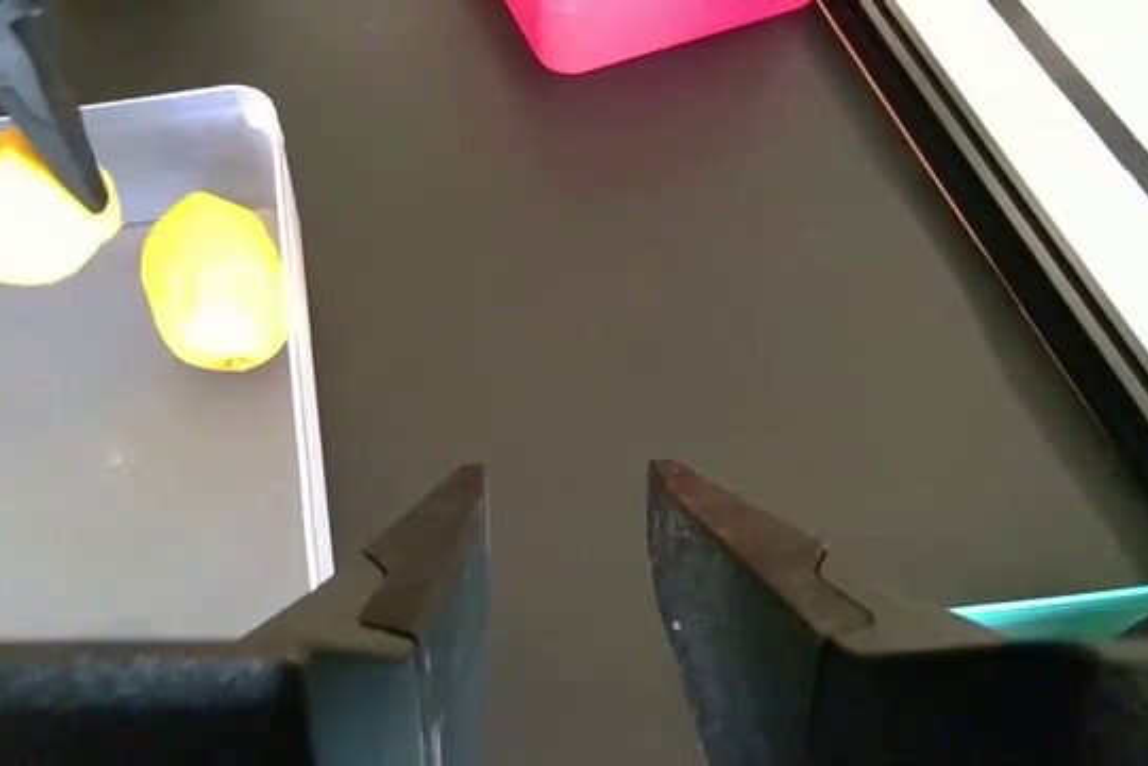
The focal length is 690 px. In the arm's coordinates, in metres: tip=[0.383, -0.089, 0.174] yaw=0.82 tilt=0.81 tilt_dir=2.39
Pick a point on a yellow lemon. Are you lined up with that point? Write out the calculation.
Yellow lemon: pixel (20, 235)
Going straight down, the gripper lands at: (518, 628)
Error right in the picture ≈ -0.171 m
Error up in the picture ≈ 0.114 m
Picture right, in the arm's axes = (cos(yaw), sin(yaw)) = (cos(0.82), sin(0.82)) = (0.682, 0.731)
Picture up, in the arm's axes = (-sin(yaw), cos(yaw)) = (-0.731, 0.682)
Move = error right · picture right + error up · picture up = -0.171 · (0.682, 0.731) + 0.114 · (-0.731, 0.682) = (-0.200, -0.047) m
Goal = tip + move = (0.383, -0.089) + (-0.200, -0.047) = (0.183, -0.136) m
Length of the move = √((-0.200)² + (-0.047)²) = 0.205 m
Lined up (within 0.02 m)? 0.205 ≥ 0.02, so no
